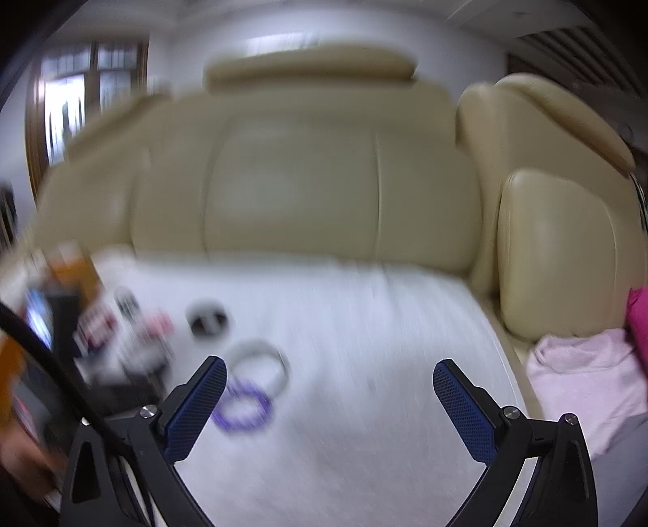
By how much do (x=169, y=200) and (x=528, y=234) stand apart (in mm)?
593

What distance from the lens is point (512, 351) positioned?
24.8 centimetres

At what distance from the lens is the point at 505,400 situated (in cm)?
17.8

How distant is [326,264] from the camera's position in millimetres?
354

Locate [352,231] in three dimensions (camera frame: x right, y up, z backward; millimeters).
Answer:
(35, 79, -355)

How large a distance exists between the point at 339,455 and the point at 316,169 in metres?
0.352

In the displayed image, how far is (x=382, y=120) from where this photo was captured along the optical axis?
365mm

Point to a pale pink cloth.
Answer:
(587, 377)

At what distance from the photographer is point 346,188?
34.4 centimetres

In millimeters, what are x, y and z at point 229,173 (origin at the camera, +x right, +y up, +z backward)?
(-158, 179, -344)

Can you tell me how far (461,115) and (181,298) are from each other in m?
0.645

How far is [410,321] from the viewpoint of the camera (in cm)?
26.4

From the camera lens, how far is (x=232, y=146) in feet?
1.144

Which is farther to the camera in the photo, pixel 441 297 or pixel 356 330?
pixel 441 297

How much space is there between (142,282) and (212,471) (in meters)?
0.319

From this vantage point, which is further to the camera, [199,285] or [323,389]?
[199,285]

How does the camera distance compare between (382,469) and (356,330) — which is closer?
(382,469)

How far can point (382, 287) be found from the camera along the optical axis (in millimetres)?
310

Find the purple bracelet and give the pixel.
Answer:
(243, 410)
